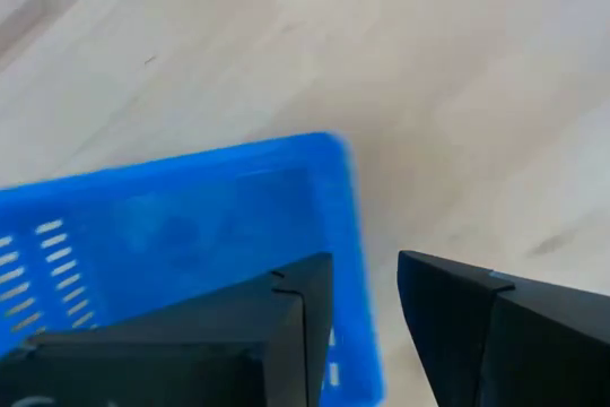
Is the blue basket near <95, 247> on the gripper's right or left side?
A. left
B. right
A. left
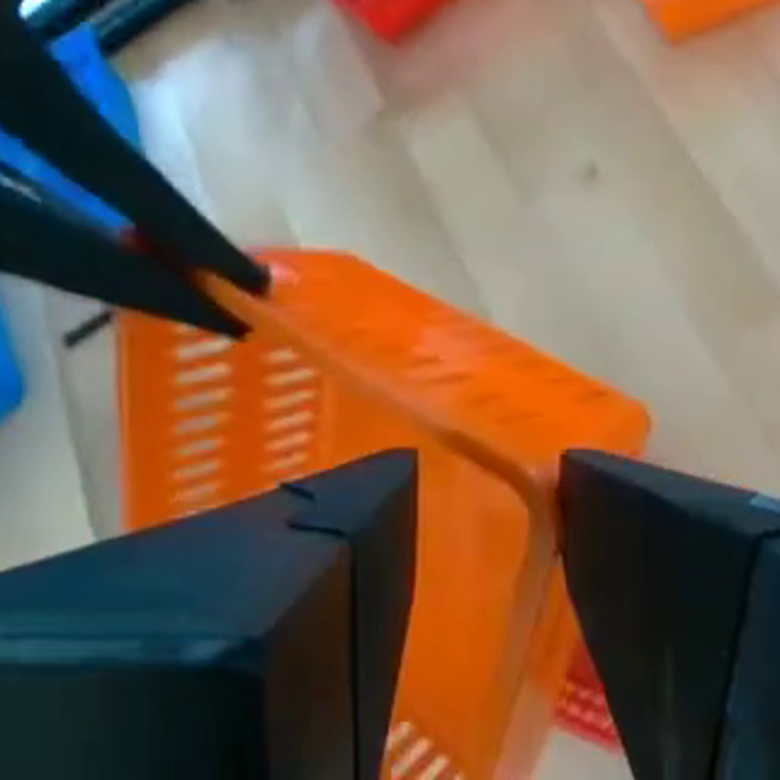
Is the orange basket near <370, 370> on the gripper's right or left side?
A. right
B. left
B. left
